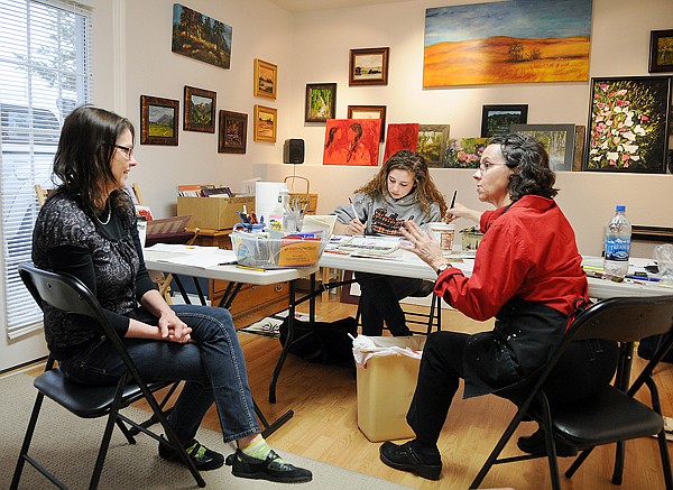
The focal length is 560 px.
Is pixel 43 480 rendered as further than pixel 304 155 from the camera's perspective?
No

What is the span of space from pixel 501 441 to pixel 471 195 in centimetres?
314

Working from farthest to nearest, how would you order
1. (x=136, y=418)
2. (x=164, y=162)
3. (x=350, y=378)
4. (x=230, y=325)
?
(x=164, y=162) > (x=350, y=378) > (x=136, y=418) > (x=230, y=325)

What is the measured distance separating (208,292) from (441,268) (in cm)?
231

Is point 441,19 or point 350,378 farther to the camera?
point 441,19

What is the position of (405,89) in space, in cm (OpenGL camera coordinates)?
(63, 142, -510)

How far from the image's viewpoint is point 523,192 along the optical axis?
6.06ft

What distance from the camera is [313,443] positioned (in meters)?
2.31

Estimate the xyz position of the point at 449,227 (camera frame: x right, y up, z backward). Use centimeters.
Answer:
(52, 8, -260)

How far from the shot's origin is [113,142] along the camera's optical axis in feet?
5.82

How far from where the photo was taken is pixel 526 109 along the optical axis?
15.2ft

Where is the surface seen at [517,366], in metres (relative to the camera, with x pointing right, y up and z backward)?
(0.56, -0.38, -1.74)

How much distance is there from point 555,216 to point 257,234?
108 cm

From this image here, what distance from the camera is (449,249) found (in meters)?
2.64

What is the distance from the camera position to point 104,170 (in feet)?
5.81

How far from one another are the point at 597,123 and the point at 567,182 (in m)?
0.55

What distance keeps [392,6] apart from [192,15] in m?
1.90

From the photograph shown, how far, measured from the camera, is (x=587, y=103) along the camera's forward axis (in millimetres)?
4480

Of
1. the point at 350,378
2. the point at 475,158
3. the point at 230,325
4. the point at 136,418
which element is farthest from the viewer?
the point at 475,158

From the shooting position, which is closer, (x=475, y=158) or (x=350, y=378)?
(x=350, y=378)

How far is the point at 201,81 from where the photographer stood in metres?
4.35

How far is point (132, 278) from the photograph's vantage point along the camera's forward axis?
188 cm

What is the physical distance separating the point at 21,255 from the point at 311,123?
3196 mm
